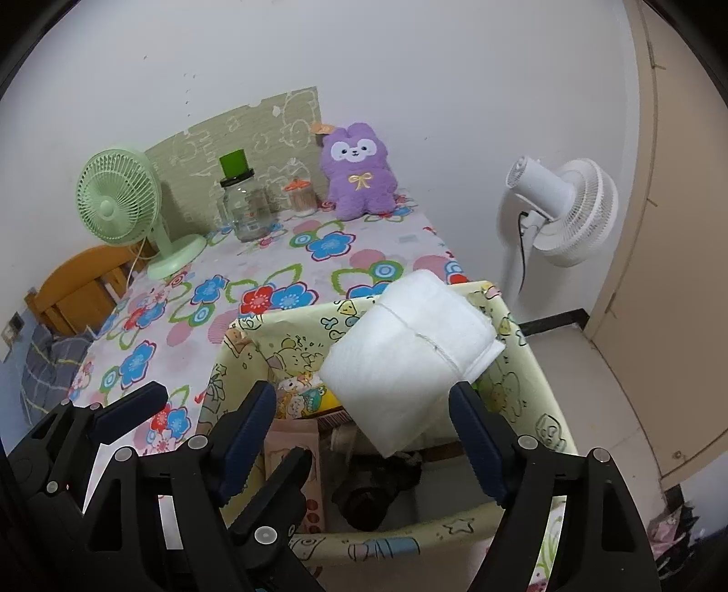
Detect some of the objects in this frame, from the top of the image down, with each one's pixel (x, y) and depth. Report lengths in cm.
purple plush toy: [353, 159], 47.8 cm
small orange-lidded jar: [301, 195], 54.1 cm
glass jar: [244, 205], 47.9 cm
white electric fan: [574, 206], 45.0 cm
white folded cloth: [394, 371], 12.9 cm
pink box: [284, 435], 17.1 cm
black plastic object: [371, 484], 13.1 cm

